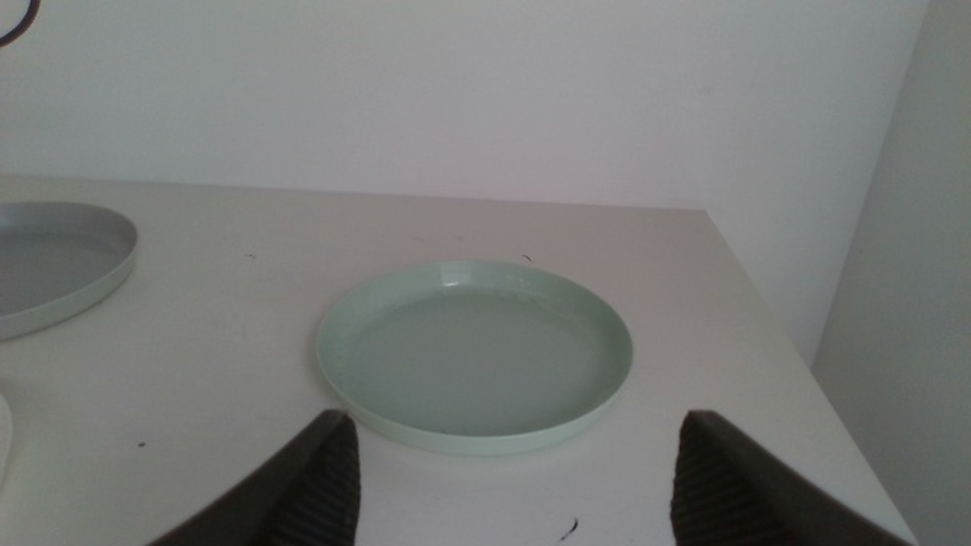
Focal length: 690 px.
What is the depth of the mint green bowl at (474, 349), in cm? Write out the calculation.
Real span ≈ 18.1 cm
Edges: (319, 357), (630, 357)
Apparent span = 630 − 319 = 311 px
Distance from the camera = focal length × real span / apparent span = 690 × 18.1 / 311 = 40.2 cm
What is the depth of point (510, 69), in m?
0.594
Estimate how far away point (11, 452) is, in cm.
33.6
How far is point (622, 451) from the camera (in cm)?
35.7
